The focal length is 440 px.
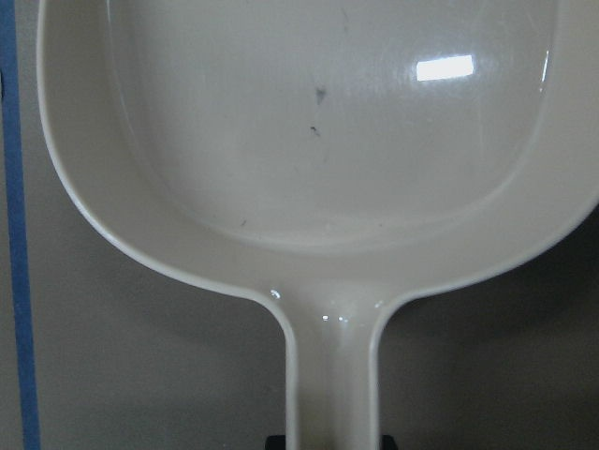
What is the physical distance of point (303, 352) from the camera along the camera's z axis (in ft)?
0.474

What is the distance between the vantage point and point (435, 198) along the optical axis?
0.192 metres

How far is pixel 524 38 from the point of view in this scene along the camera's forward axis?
0.186 m

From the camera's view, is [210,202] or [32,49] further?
[32,49]

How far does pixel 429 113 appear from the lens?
19.2 cm

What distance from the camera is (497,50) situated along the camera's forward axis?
0.616 feet

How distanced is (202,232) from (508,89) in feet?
0.482

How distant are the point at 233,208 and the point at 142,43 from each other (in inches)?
3.47

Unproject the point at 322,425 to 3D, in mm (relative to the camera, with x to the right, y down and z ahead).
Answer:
(7, 64, 140)

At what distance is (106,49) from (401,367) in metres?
0.208

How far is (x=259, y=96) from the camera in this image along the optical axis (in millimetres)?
198

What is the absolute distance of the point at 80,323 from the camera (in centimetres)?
23.3

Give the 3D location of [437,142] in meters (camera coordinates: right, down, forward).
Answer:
(0.061, -0.038, 0.192)

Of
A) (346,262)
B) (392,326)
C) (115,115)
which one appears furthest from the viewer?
(392,326)

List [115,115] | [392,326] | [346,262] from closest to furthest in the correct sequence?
[346,262]
[115,115]
[392,326]

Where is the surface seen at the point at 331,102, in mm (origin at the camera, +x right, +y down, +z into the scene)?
(14, -56, 195)

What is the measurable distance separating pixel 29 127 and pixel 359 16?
0.178 meters

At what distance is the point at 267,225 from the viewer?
197 mm

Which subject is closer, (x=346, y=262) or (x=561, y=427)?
(x=346, y=262)

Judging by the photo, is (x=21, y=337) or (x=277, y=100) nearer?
(x=277, y=100)

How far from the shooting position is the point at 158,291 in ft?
0.748

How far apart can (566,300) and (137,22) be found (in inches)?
9.59

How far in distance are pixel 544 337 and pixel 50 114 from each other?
24.3cm
